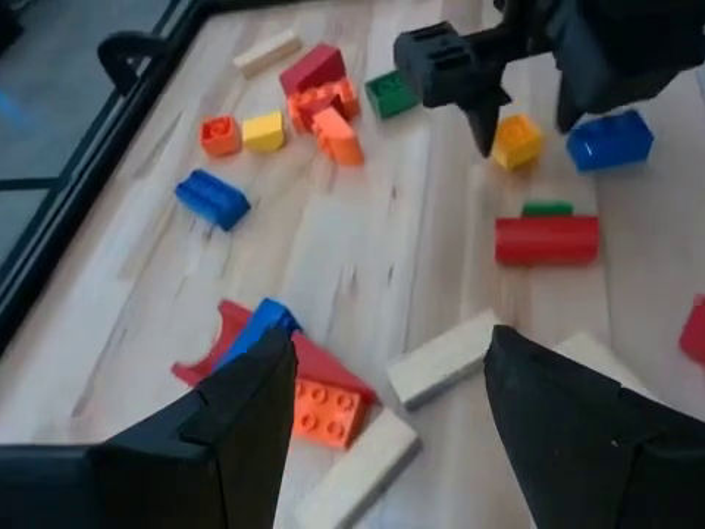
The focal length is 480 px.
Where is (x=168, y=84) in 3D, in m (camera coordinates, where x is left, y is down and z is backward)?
(0.221, -0.216, -0.566)

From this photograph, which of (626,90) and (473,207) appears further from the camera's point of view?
(473,207)

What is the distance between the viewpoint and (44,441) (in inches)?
13.36

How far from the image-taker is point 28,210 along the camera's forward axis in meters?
2.017

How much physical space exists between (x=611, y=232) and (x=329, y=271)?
0.641 feet

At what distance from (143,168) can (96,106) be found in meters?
2.312

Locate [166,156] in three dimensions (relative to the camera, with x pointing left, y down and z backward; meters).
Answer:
(0.191, -0.111, -0.485)

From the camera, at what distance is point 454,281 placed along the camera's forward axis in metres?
0.326

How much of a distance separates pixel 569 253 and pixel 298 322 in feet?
0.587

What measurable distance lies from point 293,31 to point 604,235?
401 millimetres

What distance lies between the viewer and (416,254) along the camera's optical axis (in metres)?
0.345

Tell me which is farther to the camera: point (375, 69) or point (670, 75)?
point (375, 69)

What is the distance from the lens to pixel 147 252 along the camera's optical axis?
412mm

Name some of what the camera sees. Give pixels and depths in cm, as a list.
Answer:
- yellow block [514, 138]: 35.8 cm

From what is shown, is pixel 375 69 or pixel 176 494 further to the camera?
pixel 375 69

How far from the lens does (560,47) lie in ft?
0.823

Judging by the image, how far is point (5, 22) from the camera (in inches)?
121.95

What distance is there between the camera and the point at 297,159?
1.427 feet
